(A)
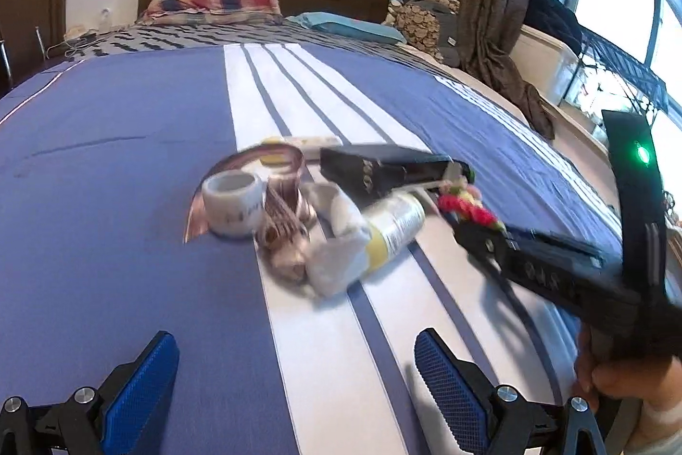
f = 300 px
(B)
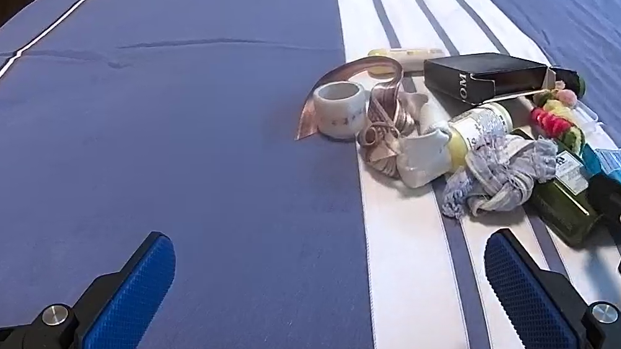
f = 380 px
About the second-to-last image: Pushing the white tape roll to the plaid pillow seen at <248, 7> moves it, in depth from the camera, farther
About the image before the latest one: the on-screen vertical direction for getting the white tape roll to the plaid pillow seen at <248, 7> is up
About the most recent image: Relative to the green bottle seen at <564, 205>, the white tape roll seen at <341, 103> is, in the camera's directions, 12.1 centimeters left, 5.8 centimeters up and 5.9 centimeters forward.
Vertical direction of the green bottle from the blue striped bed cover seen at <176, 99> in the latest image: down
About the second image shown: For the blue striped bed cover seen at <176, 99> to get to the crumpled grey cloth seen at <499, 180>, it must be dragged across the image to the right.
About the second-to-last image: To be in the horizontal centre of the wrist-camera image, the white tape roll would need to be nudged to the right.
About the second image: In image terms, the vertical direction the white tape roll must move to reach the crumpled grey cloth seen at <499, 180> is down.
